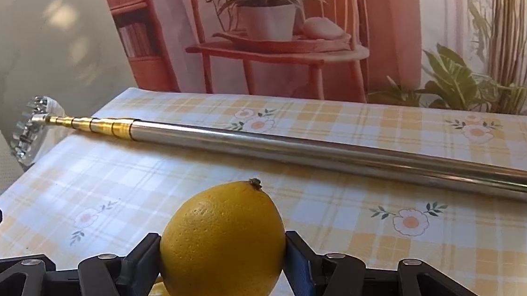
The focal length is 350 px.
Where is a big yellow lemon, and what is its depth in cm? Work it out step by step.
Position in the image: (223, 241)
Endpoints: (161, 263), (284, 240)
Apparent size = √((284 − 161)² + (263 − 240)²) = 125 px
True size ≈ 4.5 cm
Distance = focal length × true size / apparent size = 350 × 4.5 / 125 = 12.6 cm
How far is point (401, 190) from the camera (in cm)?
28.3
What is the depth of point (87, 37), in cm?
118.9
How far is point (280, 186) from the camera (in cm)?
33.1
